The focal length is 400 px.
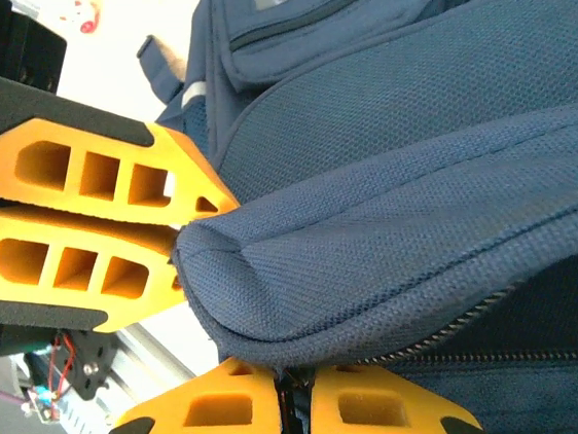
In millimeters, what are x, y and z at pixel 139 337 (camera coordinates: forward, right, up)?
(360, -134, -108)

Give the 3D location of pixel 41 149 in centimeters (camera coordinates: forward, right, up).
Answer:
(10.2, -6.2, 1.7)

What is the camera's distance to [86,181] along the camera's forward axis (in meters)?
0.103

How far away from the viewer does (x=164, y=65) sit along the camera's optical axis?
0.396 metres

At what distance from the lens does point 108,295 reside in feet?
0.339

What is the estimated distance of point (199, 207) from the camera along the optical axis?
0.371 feet

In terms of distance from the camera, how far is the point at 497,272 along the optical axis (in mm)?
64

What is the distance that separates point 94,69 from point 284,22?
12.82 inches

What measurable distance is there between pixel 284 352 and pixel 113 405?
369mm

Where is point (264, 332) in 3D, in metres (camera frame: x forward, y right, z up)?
(0.077, -0.005, -0.022)

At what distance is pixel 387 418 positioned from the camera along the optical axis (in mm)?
70

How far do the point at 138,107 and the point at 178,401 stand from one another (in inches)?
15.74

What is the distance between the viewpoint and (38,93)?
0.316ft

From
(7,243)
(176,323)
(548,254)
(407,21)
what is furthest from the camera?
(176,323)

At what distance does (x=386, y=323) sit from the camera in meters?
0.069

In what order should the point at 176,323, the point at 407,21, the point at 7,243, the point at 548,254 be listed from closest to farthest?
the point at 548,254
the point at 7,243
the point at 407,21
the point at 176,323

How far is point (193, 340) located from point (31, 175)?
251 millimetres

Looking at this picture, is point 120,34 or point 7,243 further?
point 120,34

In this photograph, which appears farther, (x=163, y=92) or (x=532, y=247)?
(x=163, y=92)

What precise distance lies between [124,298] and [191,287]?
24mm

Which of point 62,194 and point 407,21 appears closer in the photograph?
point 62,194

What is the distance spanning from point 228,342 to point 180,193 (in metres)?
0.046

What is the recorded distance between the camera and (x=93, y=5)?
0.475 meters
